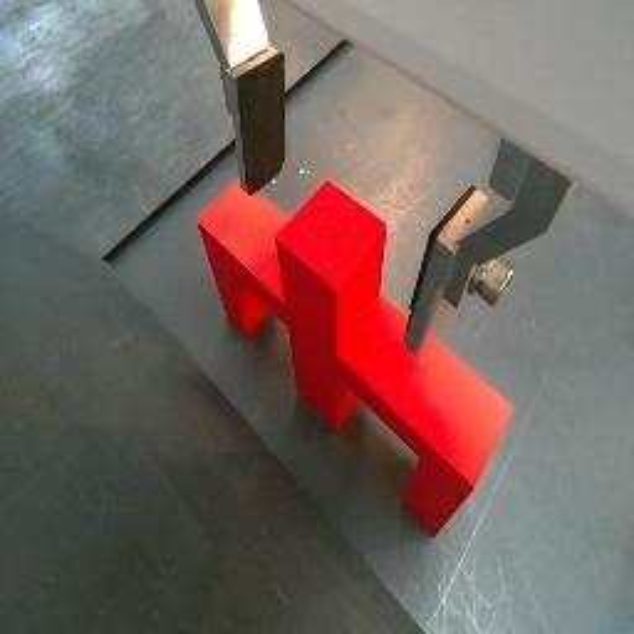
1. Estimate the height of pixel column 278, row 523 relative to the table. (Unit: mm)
29
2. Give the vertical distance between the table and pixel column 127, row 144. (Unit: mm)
35
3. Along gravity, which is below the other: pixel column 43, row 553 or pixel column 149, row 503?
pixel column 149, row 503
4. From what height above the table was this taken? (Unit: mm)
207
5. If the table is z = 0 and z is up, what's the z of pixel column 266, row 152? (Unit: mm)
114
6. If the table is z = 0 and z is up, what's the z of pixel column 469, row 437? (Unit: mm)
67
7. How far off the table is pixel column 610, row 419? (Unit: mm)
0
